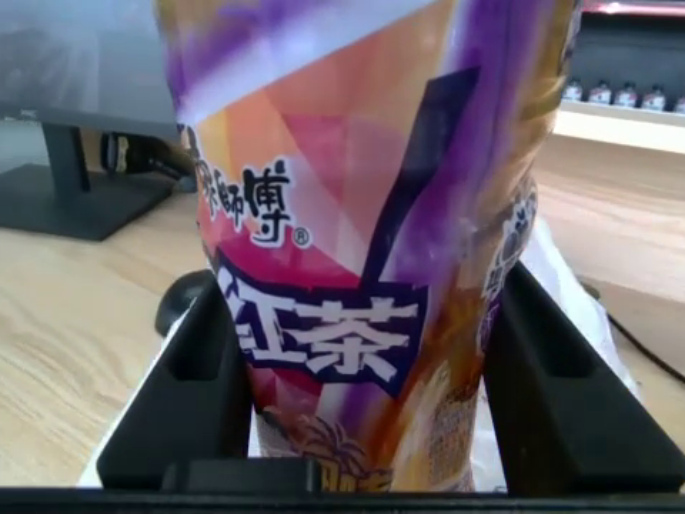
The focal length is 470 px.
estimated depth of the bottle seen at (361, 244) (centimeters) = 6.6
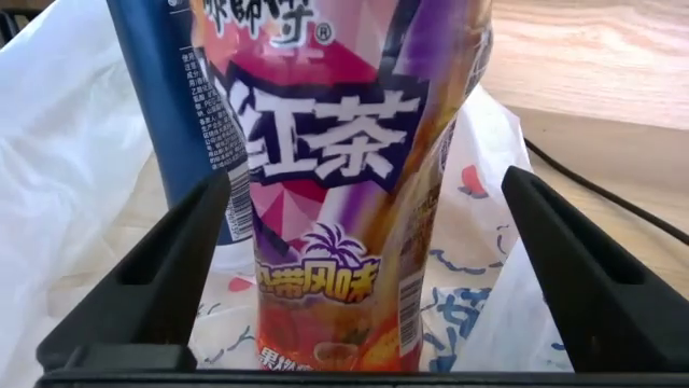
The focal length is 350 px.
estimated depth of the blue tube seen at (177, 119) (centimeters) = 13.0
